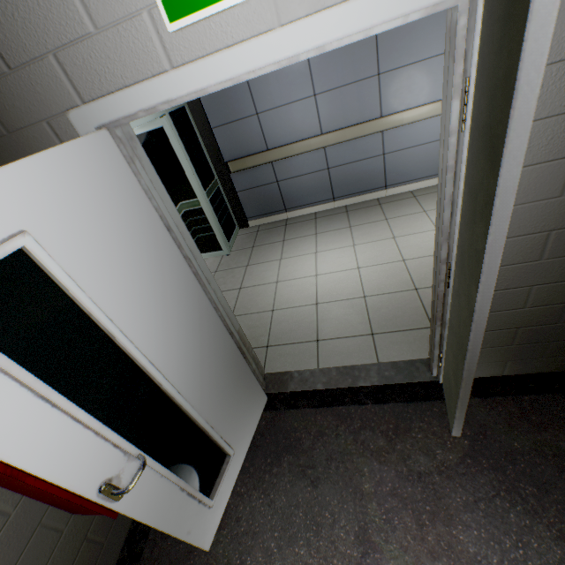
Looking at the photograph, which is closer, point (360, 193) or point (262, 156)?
point (262, 156)

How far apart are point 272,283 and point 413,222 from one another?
80.2 inches

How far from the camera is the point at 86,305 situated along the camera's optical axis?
40.8 inches

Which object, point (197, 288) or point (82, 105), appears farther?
point (197, 288)

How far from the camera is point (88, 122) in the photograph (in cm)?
112

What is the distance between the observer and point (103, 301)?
43.6 inches

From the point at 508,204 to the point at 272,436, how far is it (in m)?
2.01

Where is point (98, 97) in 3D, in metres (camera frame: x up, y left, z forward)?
(0.71, 0.71, 1.09)

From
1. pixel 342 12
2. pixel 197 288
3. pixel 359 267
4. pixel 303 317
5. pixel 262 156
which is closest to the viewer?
pixel 342 12

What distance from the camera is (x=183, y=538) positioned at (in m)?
1.50

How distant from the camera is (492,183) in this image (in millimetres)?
840

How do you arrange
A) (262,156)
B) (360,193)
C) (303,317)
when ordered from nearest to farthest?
(303,317), (262,156), (360,193)

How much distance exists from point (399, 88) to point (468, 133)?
10.9 ft

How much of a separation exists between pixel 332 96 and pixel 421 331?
10.5 ft

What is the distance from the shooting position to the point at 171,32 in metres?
0.93

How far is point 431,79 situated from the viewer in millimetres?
3537

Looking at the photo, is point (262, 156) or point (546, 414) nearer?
point (546, 414)

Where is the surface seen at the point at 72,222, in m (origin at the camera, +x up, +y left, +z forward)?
(0.21, 0.75, 1.00)

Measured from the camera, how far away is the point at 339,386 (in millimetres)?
2258

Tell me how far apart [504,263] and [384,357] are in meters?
1.21

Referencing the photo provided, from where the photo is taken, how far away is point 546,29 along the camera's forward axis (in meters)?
0.59

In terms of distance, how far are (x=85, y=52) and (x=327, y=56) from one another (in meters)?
3.40

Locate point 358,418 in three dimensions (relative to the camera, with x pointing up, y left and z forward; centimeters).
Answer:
(-98, -55, 202)
